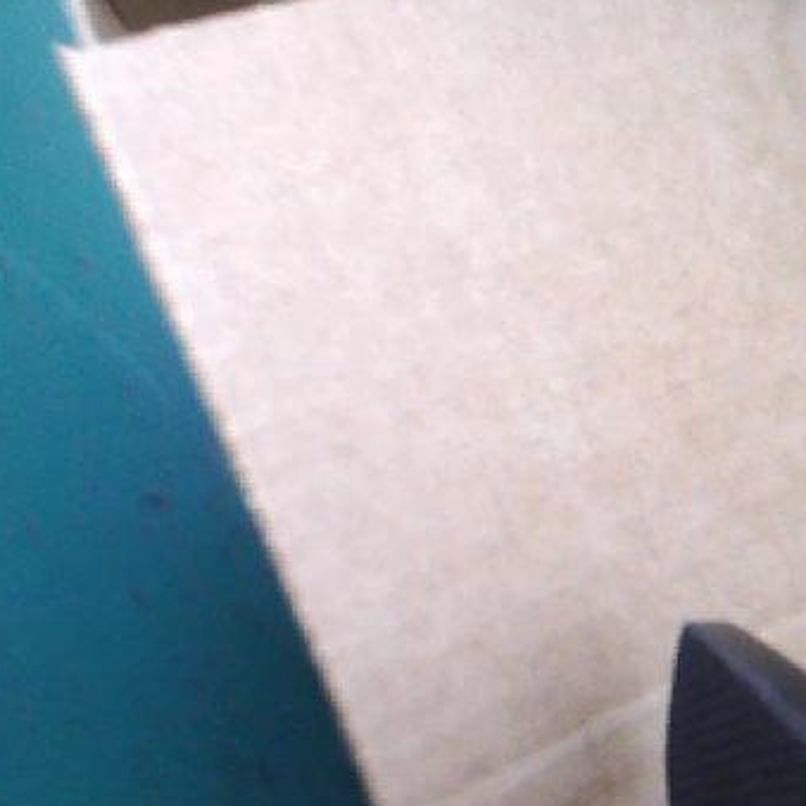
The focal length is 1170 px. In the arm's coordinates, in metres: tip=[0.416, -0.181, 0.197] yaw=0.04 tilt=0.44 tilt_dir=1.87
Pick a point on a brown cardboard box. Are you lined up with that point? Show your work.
Brown cardboard box: at (562, 372)
Spot straight below the gripper: (318, 720)
Error right in the image ~ 0.027 m
Error up in the image ~ 0.037 m
Image right, in the arm's axes = (cos(yaw), sin(yaw)) = (cos(0.04), sin(0.04)) = (0.999, 0.040)
Image up, in the arm's axes = (-sin(yaw), cos(yaw)) = (-0.040, 0.999)
Move = error right * image right + error up * image up = 0.027 * (0.999, 0.040) + 0.037 * (-0.040, 0.999) = (0.025, 0.038) m
New position = tip + move = (0.416, -0.181) + (0.025, 0.038) = (0.441, -0.143) m
Length of the move = sqrt(0.025**2 + 0.038**2) = 0.045 m
Lined up (within 0.02 m)? 0.045 >= 0.02, so no
